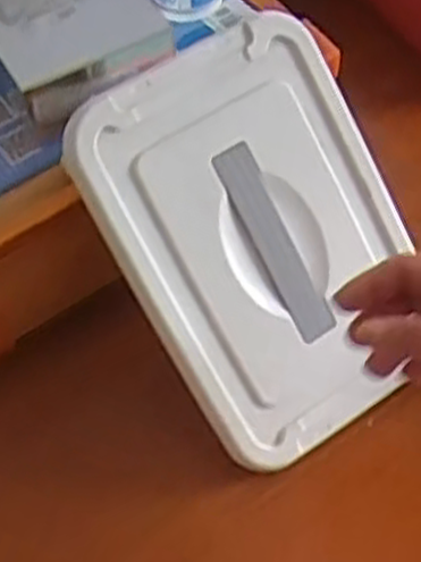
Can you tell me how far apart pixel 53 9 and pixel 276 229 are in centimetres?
19.4

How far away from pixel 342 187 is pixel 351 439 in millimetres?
161

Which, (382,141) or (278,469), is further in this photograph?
(382,141)

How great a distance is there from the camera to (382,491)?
56.5 centimetres

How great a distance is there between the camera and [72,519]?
21.71 inches

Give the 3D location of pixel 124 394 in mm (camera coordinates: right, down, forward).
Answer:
(-54, 71, 564)

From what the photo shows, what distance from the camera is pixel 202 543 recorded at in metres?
0.547

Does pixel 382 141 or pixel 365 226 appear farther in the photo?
pixel 382 141

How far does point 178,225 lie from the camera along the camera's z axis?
54.4 centimetres

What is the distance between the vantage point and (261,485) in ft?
1.838

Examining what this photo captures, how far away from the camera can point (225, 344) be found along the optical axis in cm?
55.3

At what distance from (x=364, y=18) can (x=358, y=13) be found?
10 millimetres

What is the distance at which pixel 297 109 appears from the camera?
573 millimetres

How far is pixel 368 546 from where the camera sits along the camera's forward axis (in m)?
0.552

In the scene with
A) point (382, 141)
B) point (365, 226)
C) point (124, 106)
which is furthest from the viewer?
point (382, 141)

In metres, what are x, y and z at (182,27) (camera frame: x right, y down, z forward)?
(-0.019, -0.173, 0.640)

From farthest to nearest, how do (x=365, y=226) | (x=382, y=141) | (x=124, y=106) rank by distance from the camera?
(x=382, y=141)
(x=365, y=226)
(x=124, y=106)

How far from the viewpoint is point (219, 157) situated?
550 mm

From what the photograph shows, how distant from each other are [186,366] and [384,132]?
12.20 inches

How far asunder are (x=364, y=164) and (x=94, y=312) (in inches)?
7.74

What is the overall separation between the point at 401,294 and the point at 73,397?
219mm

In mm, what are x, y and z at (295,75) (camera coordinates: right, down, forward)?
(53, -127, 574)
